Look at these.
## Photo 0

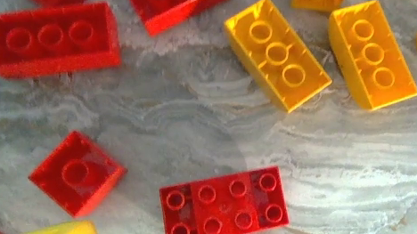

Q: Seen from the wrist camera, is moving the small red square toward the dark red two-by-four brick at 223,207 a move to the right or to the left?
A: right
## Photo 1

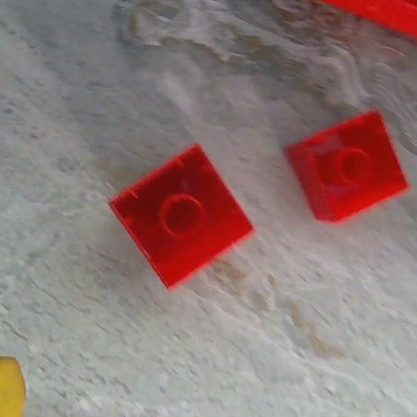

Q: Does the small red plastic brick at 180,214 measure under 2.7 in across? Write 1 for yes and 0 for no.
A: 1
